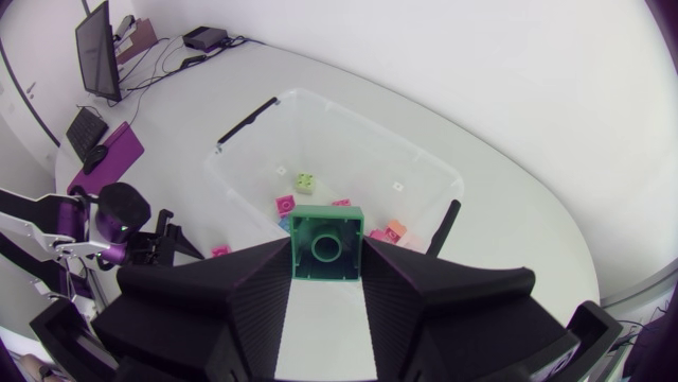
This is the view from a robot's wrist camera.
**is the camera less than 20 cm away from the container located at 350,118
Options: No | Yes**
No

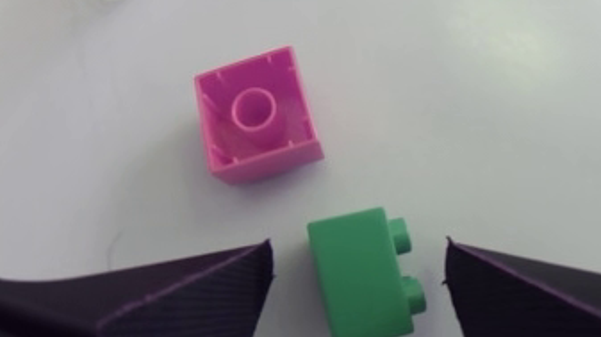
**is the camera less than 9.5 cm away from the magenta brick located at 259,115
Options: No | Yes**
No

